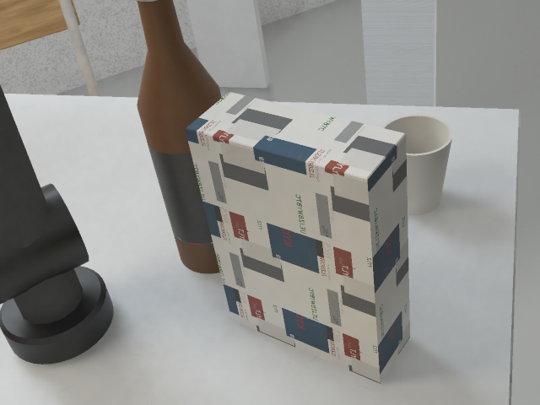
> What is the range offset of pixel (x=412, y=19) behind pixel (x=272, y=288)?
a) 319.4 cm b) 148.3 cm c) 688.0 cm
b) 148.3 cm
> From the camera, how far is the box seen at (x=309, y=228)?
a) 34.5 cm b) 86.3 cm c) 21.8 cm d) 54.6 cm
d) 54.6 cm
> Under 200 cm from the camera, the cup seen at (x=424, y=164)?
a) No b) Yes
b) Yes
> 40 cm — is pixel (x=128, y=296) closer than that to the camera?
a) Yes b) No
b) No
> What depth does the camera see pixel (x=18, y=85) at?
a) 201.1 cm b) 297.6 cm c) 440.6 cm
b) 297.6 cm
